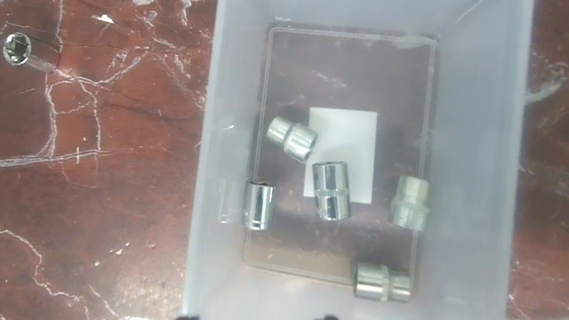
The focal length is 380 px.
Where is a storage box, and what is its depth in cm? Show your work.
Location: (481, 167)
Edges: (199, 158), (515, 186)
Apparent span = sqrt((515 - 199)^2 + (186 - 158)^2) = 317 px
Actual span: about 10.9 cm
Distance from the camera = focal length * actual span / apparent span = 380 * 10.9 / 317 = 13.1 cm
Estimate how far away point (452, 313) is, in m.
0.153
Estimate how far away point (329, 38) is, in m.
0.208
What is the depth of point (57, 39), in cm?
23.7
